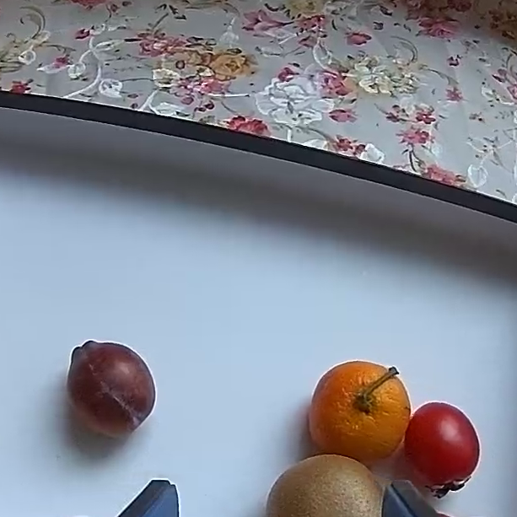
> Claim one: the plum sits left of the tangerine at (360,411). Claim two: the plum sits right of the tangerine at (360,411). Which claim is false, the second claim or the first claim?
the second claim
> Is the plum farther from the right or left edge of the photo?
right
